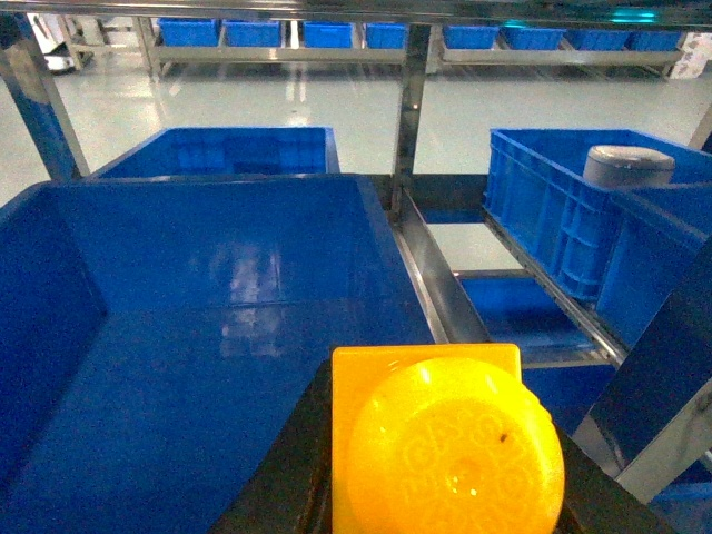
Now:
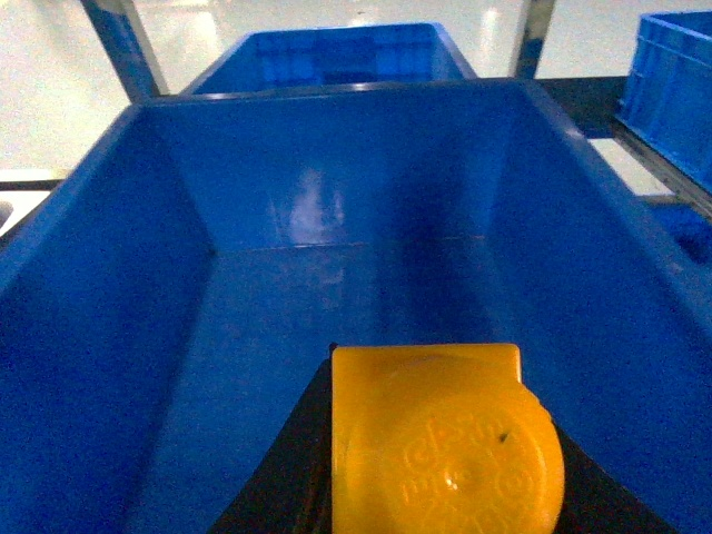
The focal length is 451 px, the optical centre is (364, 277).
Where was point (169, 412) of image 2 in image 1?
[37, 450]
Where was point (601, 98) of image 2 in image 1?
[473, 190]
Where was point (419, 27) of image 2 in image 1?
[316, 130]
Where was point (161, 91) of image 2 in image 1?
[81, 171]
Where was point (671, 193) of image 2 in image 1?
[521, 267]
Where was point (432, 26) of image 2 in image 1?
[324, 129]
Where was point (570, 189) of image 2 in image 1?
[370, 255]
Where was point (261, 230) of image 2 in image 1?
[151, 293]
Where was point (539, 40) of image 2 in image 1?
[411, 144]
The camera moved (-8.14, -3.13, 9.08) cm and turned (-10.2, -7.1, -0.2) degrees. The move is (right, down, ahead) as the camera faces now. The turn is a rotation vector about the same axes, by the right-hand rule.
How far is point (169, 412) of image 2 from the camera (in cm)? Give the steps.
Match in image 1: (37, 450)
Lens distortion: small
Corrected for the turn = (37, 450) rotated by (10.2, 7.1, 0.2) degrees = (128, 353)
Shift in y = 353 - 412 = -59 px
Pixels from centre = 353 - 277 = 76 px
Depth = (focal length * move down - pixels from centre * move ahead) / shift = (451 * (-3.13) - 76 * 9.08) / (-59) = (-1411.63 - 690.08) / (-59) = -2101.71 / (-59) = 35.6 cm
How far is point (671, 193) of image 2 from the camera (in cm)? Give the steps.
Match in image 1: (521, 267)
Lens distortion: small
Corrected for the turn = (521, 267) rotated by (10.2, 7.1, 0.2) degrees = (591, 183)
Shift in x = 591 - 671 = -80 px
Pixels from centre = 591 - 364 = 227 px
Depth = (focal length * move right - pixels from centre * move ahead) / shift = (451 * (-8.14) - 227 * 9.08) / (-80) = (-3671.14 - 2061.16) / (-80) = -5732.3 / (-80) = 71.7 cm
